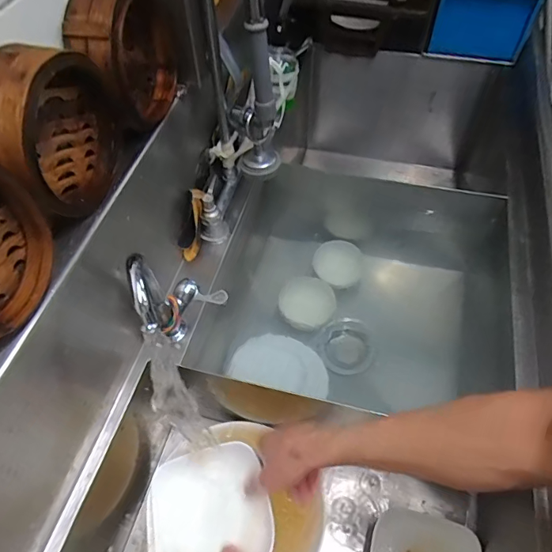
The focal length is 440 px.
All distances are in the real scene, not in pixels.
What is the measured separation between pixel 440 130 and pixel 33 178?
1115 mm

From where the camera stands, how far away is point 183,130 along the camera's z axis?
690 mm

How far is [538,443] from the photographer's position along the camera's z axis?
350 millimetres

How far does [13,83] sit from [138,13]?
0.674 ft

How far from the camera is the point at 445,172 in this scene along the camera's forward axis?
126.7 centimetres

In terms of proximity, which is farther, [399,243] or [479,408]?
[399,243]

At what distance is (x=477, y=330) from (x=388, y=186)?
1.227 feet

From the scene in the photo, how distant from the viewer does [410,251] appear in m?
0.92

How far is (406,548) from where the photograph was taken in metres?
0.63

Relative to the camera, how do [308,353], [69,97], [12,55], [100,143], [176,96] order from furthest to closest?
[308,353], [176,96], [100,143], [69,97], [12,55]

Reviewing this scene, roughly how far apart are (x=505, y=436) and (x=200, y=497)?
376 millimetres

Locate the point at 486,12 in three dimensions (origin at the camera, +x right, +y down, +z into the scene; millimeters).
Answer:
(422, -526, 919)

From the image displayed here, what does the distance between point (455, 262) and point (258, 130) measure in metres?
0.48

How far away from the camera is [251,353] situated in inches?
32.16

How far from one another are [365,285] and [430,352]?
21.1 cm

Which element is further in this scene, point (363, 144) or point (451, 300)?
point (363, 144)

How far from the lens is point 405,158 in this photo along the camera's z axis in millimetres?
1313

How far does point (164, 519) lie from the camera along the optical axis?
1.763 ft

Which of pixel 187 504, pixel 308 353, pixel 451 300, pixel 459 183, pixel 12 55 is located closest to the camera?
pixel 12 55

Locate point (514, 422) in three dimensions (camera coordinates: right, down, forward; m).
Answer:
(0.198, 0.122, 0.364)

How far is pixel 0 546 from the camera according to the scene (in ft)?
2.01

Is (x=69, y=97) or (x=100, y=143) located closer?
(x=69, y=97)

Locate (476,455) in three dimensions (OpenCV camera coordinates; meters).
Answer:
(0.173, 0.155, 0.376)
